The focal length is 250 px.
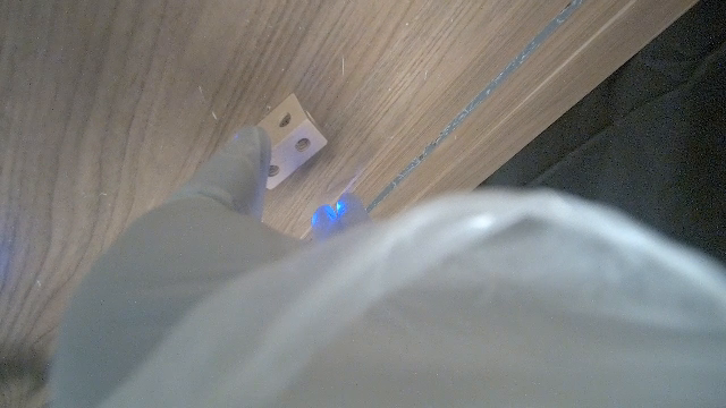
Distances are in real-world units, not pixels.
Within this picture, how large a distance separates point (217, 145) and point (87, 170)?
0.075 m

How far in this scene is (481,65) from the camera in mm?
258

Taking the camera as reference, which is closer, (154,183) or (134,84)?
(134,84)

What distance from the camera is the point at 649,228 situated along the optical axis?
39.2 centimetres

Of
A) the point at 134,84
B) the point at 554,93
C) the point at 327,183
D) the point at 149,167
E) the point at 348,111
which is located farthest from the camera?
the point at 554,93

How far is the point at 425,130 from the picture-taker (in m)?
0.297

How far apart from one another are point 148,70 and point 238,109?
0.050m

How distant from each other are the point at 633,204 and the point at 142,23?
619 mm

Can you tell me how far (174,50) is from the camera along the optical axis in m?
0.136

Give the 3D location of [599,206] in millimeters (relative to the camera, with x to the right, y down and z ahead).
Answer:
(408, -6, 425)

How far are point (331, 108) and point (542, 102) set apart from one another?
14.16 inches

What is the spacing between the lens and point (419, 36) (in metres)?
0.199

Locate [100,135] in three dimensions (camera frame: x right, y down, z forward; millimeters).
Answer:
(-151, -41, 148)

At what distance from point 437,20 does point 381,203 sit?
224 millimetres

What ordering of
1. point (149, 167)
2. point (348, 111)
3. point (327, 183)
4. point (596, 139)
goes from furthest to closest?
1. point (596, 139)
2. point (327, 183)
3. point (348, 111)
4. point (149, 167)

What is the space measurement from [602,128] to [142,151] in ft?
2.064

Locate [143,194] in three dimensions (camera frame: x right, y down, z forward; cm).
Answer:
(-15.9, -1.1, 18.8)

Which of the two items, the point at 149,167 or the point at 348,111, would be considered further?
the point at 348,111

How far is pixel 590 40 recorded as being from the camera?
0.318 meters

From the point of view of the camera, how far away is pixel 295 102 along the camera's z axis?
180 mm

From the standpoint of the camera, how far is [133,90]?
0.459 feet

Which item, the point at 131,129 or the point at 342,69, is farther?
the point at 342,69

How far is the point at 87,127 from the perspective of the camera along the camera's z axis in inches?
5.63
